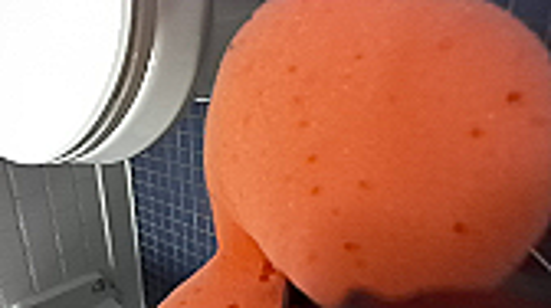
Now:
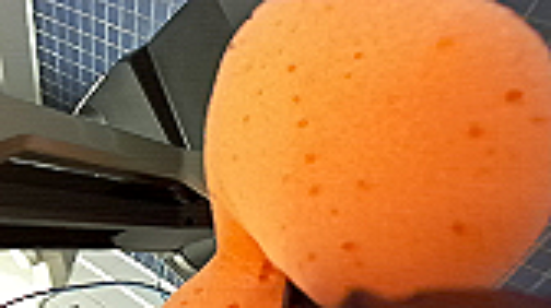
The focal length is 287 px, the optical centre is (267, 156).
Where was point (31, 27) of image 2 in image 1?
[134, 217]
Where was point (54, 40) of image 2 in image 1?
[152, 226]
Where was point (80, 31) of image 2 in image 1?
[173, 219]
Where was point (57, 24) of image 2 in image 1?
[154, 214]
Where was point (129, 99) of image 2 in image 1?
out of view
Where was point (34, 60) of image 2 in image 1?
[136, 241]
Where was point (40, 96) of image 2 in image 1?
[140, 269]
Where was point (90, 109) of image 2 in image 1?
out of view
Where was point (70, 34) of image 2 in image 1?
[165, 221]
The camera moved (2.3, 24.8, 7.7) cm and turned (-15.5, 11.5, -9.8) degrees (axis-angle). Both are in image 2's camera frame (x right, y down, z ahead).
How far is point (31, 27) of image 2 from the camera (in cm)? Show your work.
Match in image 1: (134, 217)
Lens distortion: small
Without the rotation = (134, 217) rotated by (15.5, -11.5, 9.8) degrees = (55, 110)
Shift in y = 110 - 27 = 83 px
Pixels from centre = 110 - 156 = -46 px
Depth = (focal length × move down - pixels from centre × move ahead) / shift = (287 × 24.8 - (-46) × 7.7) / 83 = (7117.6 - (-354.2)) / 83 = 7471.8 / 83 = 90.0 cm
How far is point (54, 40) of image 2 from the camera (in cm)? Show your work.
Match in image 1: (152, 226)
Lens distortion: small
Without the rotation = (152, 226) rotated by (15.5, -11.5, 9.8) degrees = (77, 123)
Shift in y = 123 - 40 = 83 px
Pixels from centre = 123 - 156 = -33 px
Depth = (focal length × move down - pixels from centre × move ahead) / shift = (287 × 24.8 - (-33) × 7.7) / 83 = (7117.6 - (-254.1)) / 83 = 7371.7 / 83 = 88.8 cm
